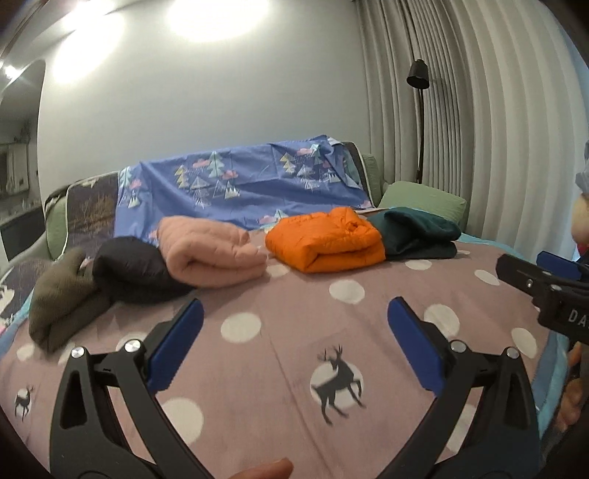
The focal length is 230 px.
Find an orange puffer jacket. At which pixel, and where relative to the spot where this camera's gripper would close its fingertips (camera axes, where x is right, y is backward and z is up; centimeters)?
(327, 239), offset (7.5, -35.8, 2.3)

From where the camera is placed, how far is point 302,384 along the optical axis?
0.821 ft

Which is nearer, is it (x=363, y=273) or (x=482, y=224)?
(x=363, y=273)

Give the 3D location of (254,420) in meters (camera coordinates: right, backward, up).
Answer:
(-0.046, -0.200, -0.223)

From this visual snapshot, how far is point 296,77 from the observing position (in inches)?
52.75

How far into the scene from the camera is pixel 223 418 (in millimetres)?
199

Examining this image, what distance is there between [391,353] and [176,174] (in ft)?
4.136

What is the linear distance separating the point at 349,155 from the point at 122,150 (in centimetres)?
150.0

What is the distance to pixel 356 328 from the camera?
0.329 meters

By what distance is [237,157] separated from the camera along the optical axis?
3.968 ft

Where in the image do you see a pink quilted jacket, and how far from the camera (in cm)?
(209, 254), 42.3 cm

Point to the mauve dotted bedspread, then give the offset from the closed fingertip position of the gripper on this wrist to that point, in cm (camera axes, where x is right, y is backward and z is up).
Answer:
[295, 302], offset (0.4, -27.9, -9.3)

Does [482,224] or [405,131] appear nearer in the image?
[482,224]

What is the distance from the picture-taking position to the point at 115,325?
0.331 m

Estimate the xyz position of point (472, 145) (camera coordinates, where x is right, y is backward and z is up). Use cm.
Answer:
(95.1, -85.1, 46.9)

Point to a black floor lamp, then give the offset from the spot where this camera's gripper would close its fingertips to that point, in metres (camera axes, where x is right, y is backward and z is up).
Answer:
(419, 110), offset (0.791, -0.972, 0.806)

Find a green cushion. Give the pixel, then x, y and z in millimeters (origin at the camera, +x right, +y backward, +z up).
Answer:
[423,199], at (682, -1043, 183)

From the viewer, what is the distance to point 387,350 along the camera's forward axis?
27.9 centimetres

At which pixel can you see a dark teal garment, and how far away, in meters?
(416, 231), 0.514 meters

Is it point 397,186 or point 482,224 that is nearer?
point 482,224

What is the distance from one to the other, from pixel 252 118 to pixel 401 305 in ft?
4.903

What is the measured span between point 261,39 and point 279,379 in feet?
6.096

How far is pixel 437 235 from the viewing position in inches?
19.49
